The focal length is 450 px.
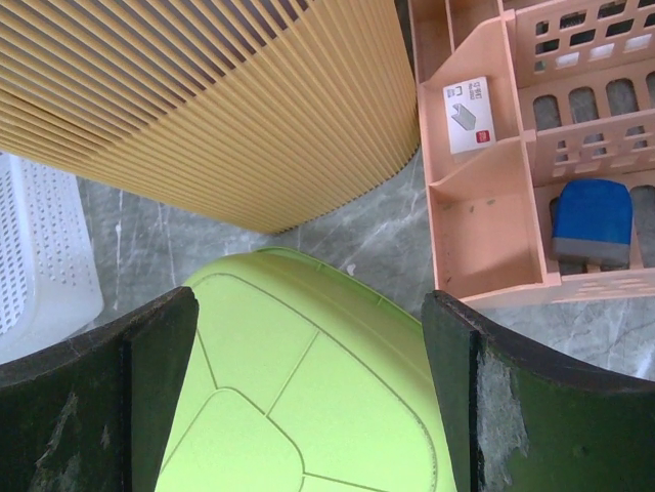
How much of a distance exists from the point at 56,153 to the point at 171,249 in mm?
242

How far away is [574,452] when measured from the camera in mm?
60

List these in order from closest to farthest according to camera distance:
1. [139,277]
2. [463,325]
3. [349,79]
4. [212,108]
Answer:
[463,325], [212,108], [349,79], [139,277]

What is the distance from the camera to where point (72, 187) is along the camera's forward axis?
49.8cm

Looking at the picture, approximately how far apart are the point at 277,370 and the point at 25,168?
12.99 inches

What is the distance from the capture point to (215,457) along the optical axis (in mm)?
284

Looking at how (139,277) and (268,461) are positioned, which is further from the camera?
(139,277)

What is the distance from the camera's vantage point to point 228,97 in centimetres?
20.4

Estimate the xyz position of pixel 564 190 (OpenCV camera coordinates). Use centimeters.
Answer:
(15.4, -3.6, 28.9)

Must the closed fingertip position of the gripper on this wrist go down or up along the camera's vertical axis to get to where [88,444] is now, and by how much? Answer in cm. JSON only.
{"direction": "down", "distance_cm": 1.9}

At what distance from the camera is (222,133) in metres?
0.226

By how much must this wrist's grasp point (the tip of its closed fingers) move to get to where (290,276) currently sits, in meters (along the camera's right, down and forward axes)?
(-0.019, 0.003, 0.153)

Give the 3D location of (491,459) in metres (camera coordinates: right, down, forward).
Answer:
(0.032, 0.042, 0.088)

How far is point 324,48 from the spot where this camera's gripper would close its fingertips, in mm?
122

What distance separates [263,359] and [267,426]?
0.041 metres

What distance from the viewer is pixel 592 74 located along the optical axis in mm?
315

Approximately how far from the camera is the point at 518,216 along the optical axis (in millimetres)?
317

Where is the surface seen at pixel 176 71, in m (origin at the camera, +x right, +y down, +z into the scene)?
(-0.062, -0.071, 0.180)

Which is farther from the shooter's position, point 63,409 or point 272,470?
point 272,470

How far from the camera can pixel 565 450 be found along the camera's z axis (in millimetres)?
61

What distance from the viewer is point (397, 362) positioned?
258 mm

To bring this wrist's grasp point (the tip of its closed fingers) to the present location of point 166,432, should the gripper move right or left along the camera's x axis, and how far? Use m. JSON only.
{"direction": "left", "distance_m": 0.038}

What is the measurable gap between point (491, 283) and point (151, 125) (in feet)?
0.789

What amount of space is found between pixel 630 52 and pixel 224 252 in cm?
35.2

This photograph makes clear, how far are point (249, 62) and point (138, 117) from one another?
0.055 metres

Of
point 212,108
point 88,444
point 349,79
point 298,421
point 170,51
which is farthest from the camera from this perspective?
point 298,421

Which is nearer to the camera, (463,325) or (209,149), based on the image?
(463,325)
